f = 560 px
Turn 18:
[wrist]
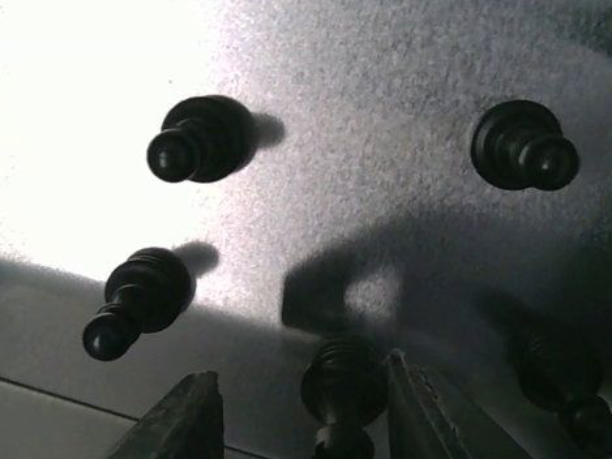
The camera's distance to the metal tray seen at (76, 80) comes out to 11 cm.
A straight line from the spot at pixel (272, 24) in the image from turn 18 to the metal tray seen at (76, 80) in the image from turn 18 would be 4 cm long.
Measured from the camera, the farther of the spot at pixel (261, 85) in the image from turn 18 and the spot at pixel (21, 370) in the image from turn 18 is the spot at pixel (21, 370) in the image from turn 18.
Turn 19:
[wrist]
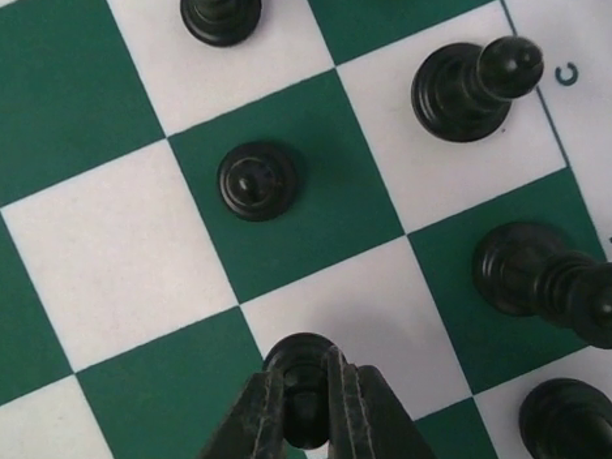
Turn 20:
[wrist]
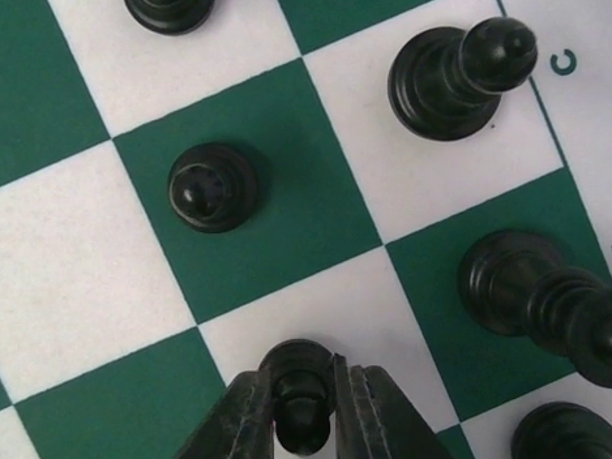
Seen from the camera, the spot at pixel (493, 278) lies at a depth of 10 cm.
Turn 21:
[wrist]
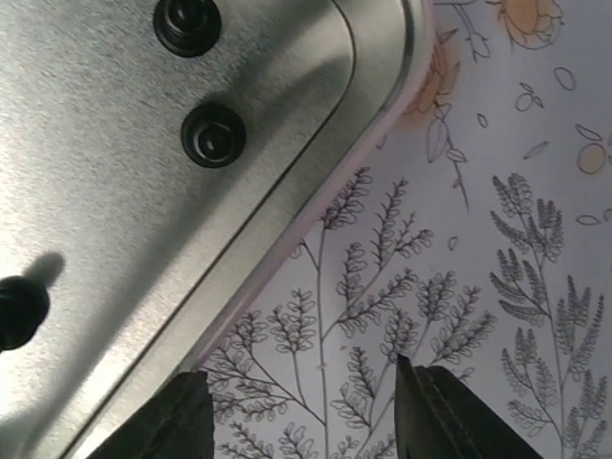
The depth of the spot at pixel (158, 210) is 14 cm.
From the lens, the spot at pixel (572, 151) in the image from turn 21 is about 16 cm away.
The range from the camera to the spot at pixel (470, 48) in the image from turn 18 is 10 cm.
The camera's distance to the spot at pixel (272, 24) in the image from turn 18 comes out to 10 cm.
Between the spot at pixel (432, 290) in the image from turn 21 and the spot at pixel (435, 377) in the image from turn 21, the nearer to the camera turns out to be the spot at pixel (435, 377) in the image from turn 21.
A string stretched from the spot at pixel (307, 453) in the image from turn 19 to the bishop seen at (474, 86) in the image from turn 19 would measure 8 cm.
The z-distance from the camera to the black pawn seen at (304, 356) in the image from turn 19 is 10 cm.
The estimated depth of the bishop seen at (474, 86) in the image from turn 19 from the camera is 9 cm.
